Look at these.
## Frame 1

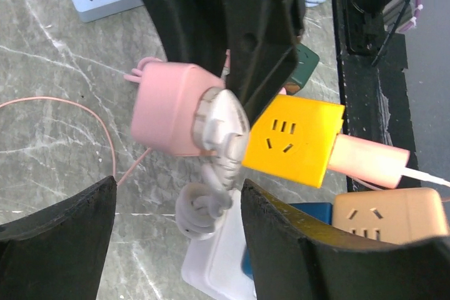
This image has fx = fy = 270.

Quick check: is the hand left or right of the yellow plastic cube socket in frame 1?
left
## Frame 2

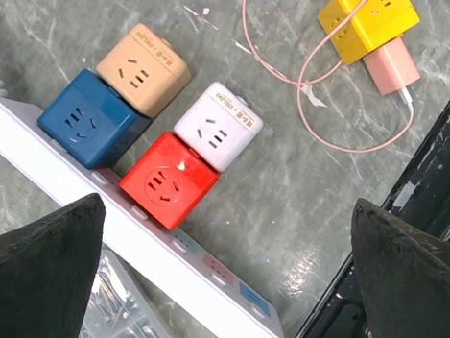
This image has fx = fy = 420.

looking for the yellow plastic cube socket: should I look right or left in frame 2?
right
